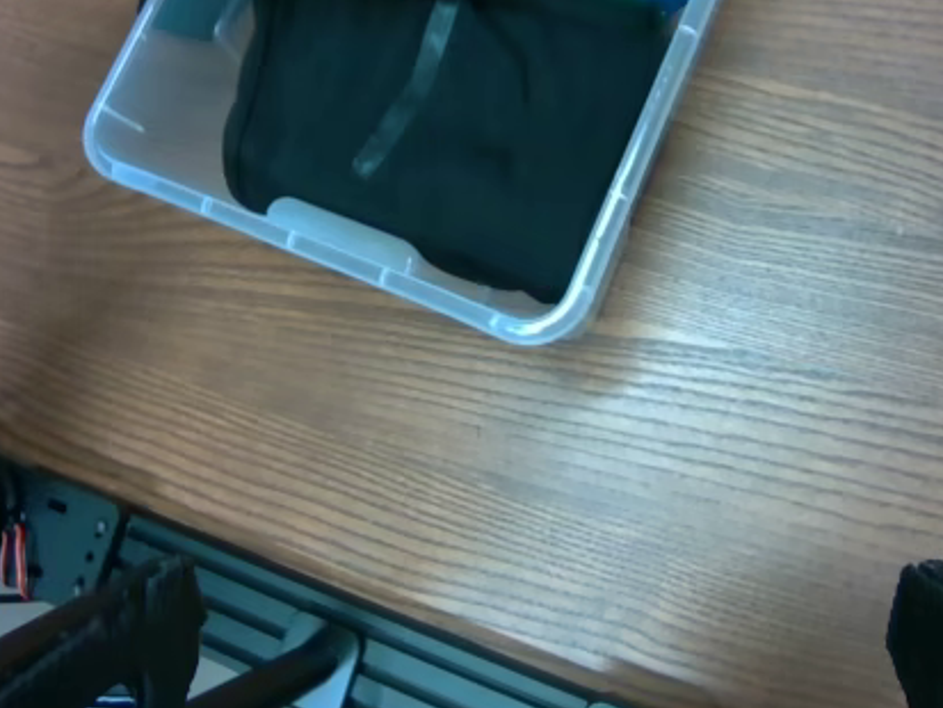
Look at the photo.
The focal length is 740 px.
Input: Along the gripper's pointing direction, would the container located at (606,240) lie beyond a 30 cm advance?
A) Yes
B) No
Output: B)
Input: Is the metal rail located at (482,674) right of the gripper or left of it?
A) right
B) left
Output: B)
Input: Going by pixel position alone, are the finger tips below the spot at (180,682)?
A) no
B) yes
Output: A)
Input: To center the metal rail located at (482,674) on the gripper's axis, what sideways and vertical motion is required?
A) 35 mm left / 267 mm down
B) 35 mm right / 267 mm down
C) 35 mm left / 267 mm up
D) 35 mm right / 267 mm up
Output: A)
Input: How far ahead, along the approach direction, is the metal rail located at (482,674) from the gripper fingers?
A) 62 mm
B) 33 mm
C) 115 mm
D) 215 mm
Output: D)
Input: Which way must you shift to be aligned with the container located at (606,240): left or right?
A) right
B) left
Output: A)
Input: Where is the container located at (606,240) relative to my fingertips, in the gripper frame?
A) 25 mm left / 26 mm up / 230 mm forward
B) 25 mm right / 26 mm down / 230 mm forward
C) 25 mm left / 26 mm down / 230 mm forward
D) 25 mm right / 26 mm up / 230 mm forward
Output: B)
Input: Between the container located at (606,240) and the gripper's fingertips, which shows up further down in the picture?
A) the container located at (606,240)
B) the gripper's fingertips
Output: B)
